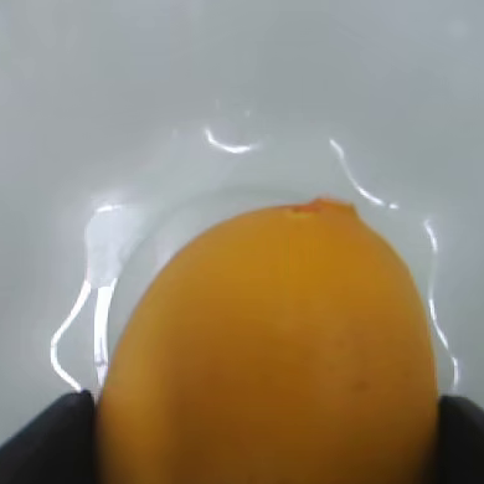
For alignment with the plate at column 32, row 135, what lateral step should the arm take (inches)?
left by 2.3 inches

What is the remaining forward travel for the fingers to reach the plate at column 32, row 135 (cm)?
5.9 centimetres

